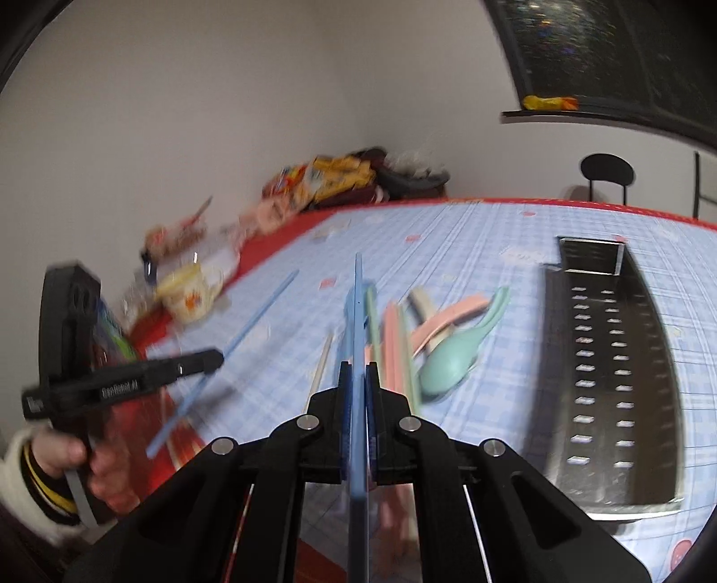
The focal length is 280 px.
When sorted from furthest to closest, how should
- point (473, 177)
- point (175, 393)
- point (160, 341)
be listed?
1. point (473, 177)
2. point (160, 341)
3. point (175, 393)

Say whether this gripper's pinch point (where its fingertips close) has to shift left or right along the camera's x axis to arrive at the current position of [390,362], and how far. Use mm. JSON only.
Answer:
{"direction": "right", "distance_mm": 26}

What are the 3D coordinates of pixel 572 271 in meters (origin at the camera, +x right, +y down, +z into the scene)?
(0.252, -0.031, 0.248)

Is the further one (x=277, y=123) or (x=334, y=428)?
(x=277, y=123)

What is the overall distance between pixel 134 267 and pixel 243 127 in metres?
0.606

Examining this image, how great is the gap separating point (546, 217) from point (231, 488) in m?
0.520

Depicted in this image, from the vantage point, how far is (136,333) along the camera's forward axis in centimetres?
43.7

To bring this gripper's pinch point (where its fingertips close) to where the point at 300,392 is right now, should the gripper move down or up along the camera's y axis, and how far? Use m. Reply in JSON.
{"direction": "down", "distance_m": 0.049}

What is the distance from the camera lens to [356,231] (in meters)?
0.560

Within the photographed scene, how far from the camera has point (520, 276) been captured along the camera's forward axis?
0.280 metres

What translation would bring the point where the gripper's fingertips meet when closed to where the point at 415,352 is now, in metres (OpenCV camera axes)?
(0.047, 0.008, 0.093)

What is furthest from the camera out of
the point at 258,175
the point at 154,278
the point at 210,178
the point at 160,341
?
the point at 258,175

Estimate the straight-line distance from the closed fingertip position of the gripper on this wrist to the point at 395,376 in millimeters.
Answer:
80

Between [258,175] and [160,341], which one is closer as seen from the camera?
[160,341]

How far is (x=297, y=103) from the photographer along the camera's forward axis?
95.2 centimetres

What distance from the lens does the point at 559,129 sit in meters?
0.754

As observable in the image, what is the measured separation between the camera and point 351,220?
0.640 meters

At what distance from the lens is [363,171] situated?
1020 mm

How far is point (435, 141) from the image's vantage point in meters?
1.117

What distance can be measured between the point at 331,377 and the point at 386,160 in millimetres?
1108

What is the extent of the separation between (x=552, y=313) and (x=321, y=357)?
0.774ft

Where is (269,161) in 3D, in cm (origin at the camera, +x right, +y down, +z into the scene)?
(-32.9, -52.0, 91.4)

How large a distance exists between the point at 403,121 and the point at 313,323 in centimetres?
123.4

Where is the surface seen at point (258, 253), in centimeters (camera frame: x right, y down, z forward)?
(-24.5, -11.3, 65.4)

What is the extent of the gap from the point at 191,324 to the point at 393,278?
0.351 meters

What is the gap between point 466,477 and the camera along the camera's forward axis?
6.2cm

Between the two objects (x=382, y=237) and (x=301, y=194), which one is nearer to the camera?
(x=382, y=237)
